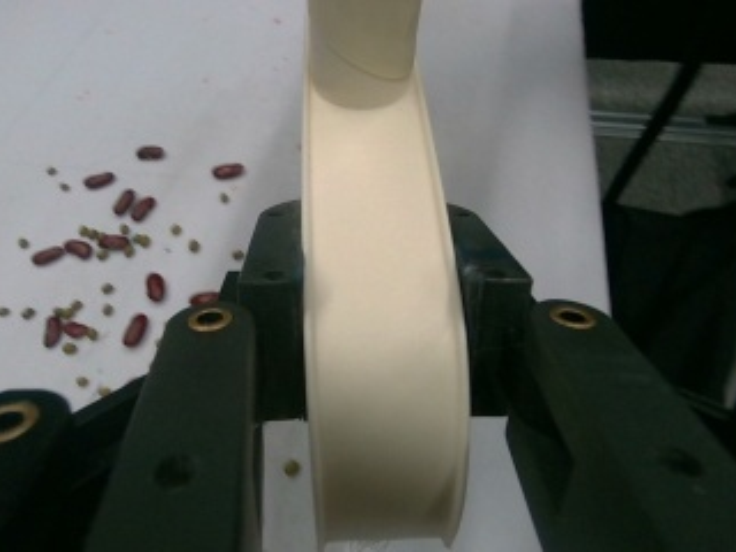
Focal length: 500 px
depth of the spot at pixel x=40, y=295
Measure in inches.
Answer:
9.1
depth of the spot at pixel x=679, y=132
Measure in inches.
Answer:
43.9
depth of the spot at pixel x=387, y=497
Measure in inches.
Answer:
3.4
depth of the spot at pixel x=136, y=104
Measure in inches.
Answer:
12.1
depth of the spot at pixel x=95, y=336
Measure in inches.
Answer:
8.5
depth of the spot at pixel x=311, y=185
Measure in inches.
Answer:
4.1
